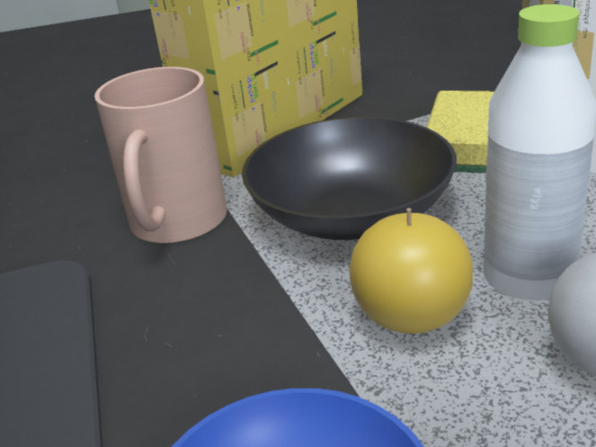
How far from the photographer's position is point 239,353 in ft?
1.439

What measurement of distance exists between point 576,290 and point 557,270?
0.243ft

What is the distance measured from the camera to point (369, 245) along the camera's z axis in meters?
0.412

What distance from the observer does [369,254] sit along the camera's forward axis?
0.408 metres

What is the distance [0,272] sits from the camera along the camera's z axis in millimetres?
541

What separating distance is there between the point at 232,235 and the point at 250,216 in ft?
0.081

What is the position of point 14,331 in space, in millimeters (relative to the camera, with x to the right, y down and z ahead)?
(-175, 67, 463)

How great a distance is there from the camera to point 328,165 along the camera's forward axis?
59.4 cm

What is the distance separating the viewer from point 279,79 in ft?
2.081

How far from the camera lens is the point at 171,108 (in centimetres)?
49.6

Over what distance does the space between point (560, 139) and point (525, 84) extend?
3.5cm

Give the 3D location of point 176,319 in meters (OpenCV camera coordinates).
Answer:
(-0.077, 0.061, 0.472)

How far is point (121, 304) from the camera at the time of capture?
1.613 ft

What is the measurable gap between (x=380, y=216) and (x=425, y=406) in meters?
0.133

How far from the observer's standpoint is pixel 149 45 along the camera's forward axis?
3.149 feet

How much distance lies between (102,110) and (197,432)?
250 millimetres

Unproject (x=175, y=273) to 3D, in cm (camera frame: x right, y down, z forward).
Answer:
(-8.5, 3.5, 51.5)

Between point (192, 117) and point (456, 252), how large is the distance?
21.1 centimetres
